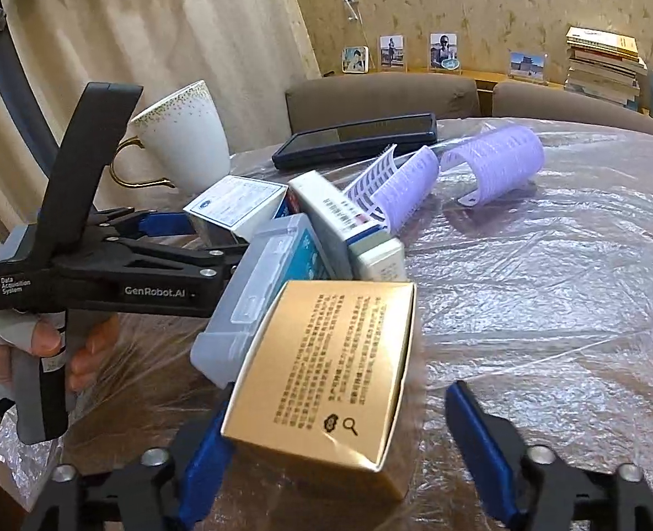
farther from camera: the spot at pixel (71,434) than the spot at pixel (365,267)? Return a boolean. True
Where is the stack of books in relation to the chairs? The stack of books is behind the chair on the right.
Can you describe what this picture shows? A hand-held gripper is working at a plastic-covered table with several small boxes, a clear plastic case, a white mug, a dark phone-like device and curled purple strips, with chairs and a stack of books behind.
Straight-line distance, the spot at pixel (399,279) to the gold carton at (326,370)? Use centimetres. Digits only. 6.1
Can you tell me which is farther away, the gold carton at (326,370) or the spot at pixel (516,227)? spot at pixel (516,227)
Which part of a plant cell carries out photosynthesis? The chloroplast
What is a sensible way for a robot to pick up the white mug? Gently, by its handle, keeping it upright
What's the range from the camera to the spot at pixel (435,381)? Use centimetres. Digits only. 13.2
